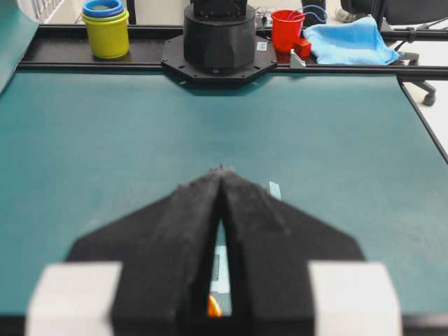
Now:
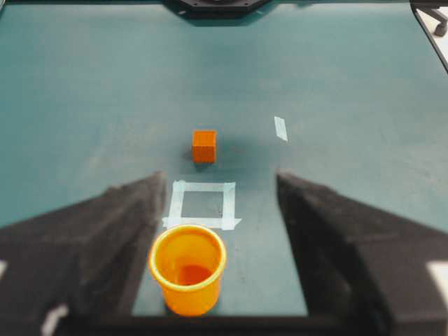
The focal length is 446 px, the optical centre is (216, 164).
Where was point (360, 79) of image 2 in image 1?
[351, 147]
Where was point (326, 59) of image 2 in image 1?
[318, 129]
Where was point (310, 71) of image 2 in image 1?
[303, 139]
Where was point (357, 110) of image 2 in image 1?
[348, 177]
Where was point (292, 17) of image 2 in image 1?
[286, 89]
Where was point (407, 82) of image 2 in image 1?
[395, 151]
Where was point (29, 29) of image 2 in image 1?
[38, 95]
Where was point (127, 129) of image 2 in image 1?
[127, 191]
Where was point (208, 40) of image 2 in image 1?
[207, 108]
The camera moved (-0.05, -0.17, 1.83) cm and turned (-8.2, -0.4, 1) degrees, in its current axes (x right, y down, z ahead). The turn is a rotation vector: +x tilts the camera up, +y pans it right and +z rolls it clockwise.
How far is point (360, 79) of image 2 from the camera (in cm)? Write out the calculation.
In image 1: (351, 147)
Lens distortion: small
With the camera's turn undone = (351, 147) rotated by (8.2, 0.4, -1) degrees = (356, 80)
Disparity in x = 356 - 360 = -4 px, too small to triangulate
Depth by eye ~ 56.7 cm
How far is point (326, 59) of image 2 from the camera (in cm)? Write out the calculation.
In image 1: (318, 129)
Lens distortion: small
With the camera's turn undone = (318, 129) rotated by (8.2, 0.4, -1) degrees = (322, 62)
Disparity in x = 322 - 326 = -4 px, too small to triangulate
Depth by eye ~ 59.6 cm
